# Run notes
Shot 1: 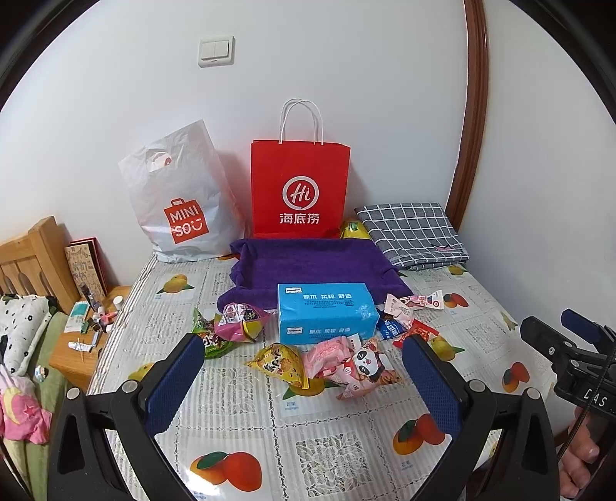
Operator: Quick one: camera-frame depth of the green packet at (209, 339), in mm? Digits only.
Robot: 319
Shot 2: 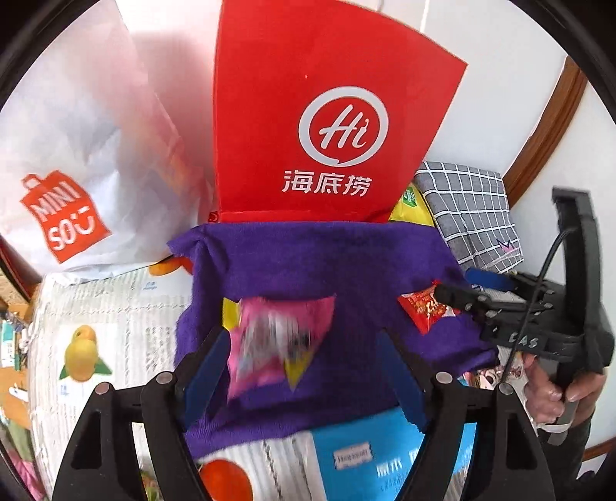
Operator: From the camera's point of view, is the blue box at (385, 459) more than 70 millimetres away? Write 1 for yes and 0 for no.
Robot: 1
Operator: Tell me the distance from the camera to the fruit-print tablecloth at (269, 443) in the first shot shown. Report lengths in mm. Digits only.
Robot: 223
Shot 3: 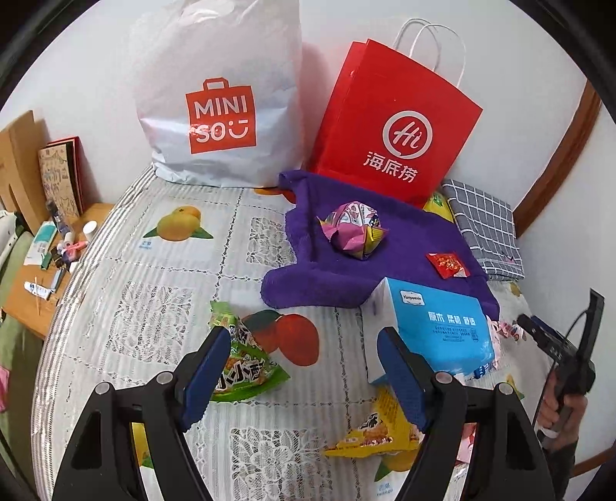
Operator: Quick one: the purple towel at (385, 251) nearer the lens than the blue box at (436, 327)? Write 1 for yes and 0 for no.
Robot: 0
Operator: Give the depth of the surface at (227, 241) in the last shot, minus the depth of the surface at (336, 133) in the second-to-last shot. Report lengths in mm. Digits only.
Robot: 77
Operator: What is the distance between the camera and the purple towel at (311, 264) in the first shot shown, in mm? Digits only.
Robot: 554
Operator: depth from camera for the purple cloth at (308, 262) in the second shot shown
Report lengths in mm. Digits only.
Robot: 274
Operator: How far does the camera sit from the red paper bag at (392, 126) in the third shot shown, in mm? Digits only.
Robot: 288
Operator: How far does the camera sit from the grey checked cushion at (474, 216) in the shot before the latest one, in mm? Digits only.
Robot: 355
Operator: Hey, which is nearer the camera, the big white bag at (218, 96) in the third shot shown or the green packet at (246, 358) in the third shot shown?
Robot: green packet
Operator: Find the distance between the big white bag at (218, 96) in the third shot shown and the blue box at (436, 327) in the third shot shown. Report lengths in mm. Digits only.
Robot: 345
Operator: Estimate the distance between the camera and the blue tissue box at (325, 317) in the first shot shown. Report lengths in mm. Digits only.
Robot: 340
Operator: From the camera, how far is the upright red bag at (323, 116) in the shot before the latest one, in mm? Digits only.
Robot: 167
